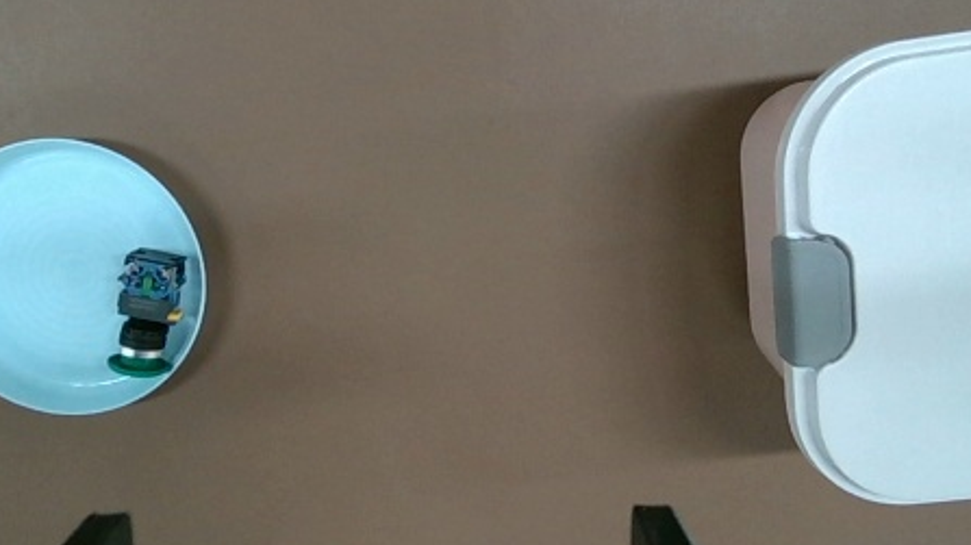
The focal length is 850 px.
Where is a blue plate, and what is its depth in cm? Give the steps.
Pixel: (31, 231)
Opposite edges: (62, 140), (62, 413)
Apparent size = 413 - 140 = 273 px
True size ≈ 18.3 cm
Distance = focal length × true size / apparent size = 850 × 18.3 / 273 = 57.0 cm
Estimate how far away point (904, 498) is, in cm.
42.7
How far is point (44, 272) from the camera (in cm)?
56.1
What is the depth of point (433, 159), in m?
0.55
